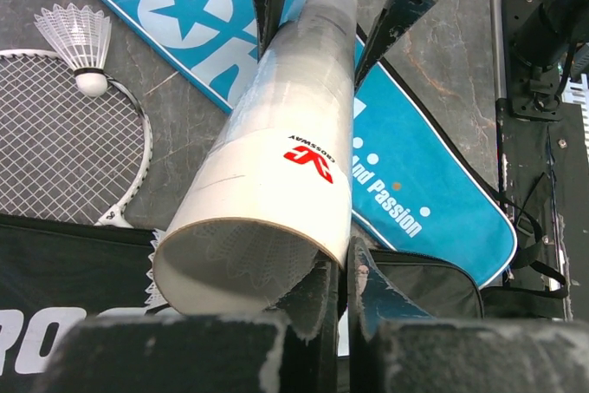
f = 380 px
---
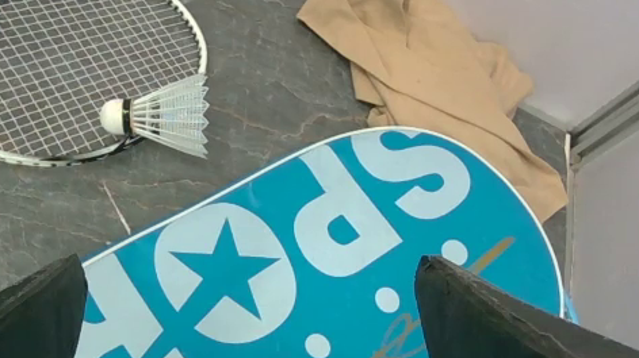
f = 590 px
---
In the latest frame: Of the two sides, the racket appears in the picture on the left.
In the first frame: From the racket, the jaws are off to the right as seen in the photo.
